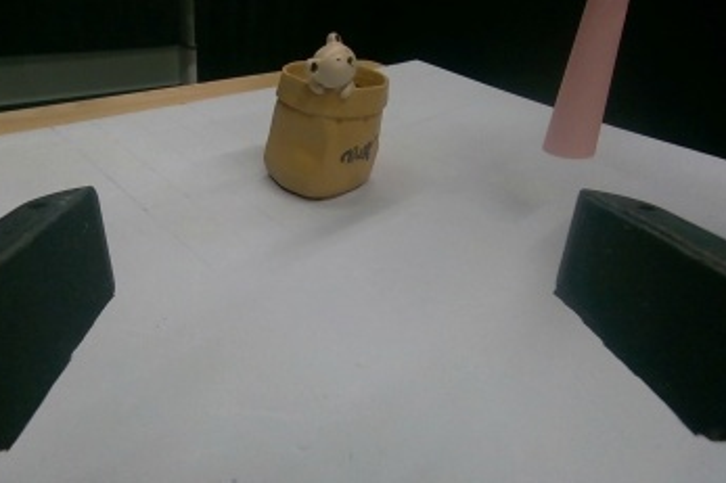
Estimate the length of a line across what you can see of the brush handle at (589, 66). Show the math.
Real size ≈ 2.5 cm
Endpoints: (568, 61), (612, 73)
Apparent size = √((612 − 568)² + (73 − 61)²) = 46 px
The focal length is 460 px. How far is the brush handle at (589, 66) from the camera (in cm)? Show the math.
Depth = focal length × real size / apparent size = 460 × 2.5 / 46 = 25.0 cm
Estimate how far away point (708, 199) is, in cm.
41.0
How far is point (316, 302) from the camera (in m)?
0.235
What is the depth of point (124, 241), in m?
0.257
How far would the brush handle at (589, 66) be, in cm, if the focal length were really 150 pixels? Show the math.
Depth = focal length × real size / apparent size = 150 × 2.5 / 46 = 8.2 cm
